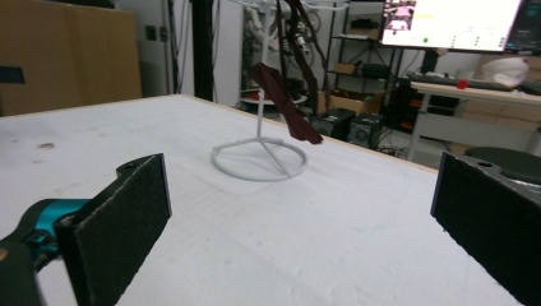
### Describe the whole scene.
A white table fills most of the view, with a white stand on a round base holding dark red and brownish fabric strips. Black gripper pads show at the left and right, and a large cardboard box is at the upper left. Behind the table are shelves with equipment, another desk and a lit screen.

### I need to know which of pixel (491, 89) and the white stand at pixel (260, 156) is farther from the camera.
pixel (491, 89)

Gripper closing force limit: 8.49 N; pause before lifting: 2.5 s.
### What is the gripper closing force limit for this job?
8.49 N

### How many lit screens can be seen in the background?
There is one lit screen.

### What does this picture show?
A white wire stand with dark strips of fabric hanging on it stands on a white tabletop, seen between two black gripper pads in a cluttered room.

